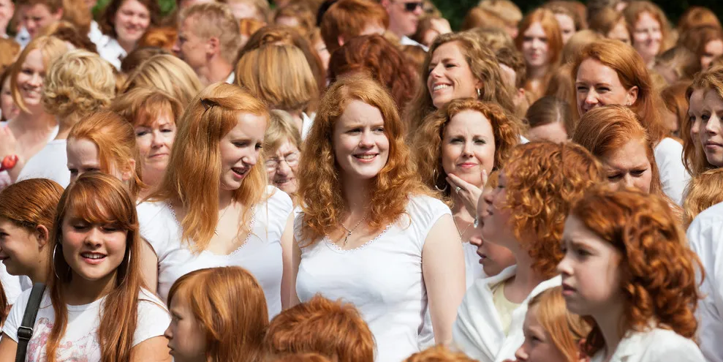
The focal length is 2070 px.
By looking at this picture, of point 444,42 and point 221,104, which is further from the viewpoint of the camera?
point 444,42

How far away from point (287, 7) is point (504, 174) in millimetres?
15189

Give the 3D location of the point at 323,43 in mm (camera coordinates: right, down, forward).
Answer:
(-344, -1242, 18719)

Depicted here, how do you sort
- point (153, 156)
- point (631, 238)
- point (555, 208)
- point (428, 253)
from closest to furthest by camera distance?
point (631, 238), point (555, 208), point (428, 253), point (153, 156)

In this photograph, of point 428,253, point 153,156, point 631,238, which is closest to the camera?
point 631,238

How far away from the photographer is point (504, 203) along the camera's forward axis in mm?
6848

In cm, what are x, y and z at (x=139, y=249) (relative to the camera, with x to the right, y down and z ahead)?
(-90, 28, 838)

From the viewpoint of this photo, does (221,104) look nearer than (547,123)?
Yes

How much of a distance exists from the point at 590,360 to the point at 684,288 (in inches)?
21.0

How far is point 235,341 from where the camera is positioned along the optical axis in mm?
7085

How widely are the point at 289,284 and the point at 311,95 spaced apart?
3.82m

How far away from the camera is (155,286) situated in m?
9.03

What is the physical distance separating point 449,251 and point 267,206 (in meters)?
1.53

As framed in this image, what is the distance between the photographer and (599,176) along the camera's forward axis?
6.88 m

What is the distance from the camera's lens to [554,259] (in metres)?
6.77

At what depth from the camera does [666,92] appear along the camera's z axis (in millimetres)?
14127

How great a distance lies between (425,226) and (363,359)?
2046 millimetres

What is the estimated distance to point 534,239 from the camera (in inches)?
268

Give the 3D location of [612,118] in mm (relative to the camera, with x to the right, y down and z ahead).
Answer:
(1115, -280, 9212)

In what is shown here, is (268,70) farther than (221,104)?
Yes

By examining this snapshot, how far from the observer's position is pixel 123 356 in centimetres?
787

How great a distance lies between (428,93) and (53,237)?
5.01 meters

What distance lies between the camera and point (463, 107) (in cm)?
1083
